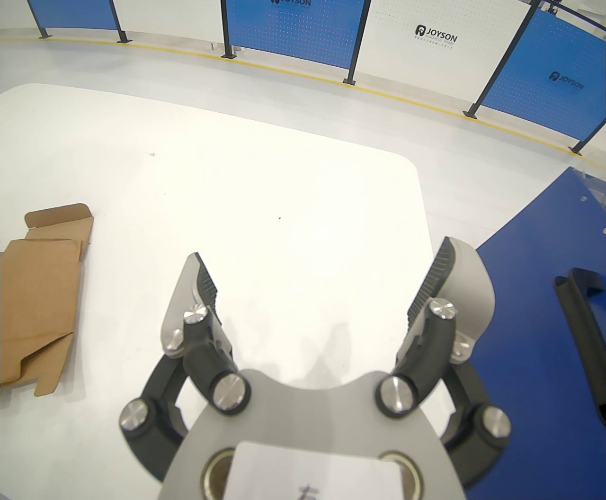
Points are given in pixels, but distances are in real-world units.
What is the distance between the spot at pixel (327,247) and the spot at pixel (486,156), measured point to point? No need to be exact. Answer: 2.48 meters.
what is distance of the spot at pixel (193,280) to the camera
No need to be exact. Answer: 0.10 meters.
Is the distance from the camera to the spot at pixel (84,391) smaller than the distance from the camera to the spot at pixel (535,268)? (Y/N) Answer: Y.
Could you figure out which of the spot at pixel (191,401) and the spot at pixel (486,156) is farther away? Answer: The spot at pixel (486,156).
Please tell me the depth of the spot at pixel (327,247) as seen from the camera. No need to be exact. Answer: 0.31 meters.
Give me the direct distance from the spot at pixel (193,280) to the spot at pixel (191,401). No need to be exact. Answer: 0.16 meters.
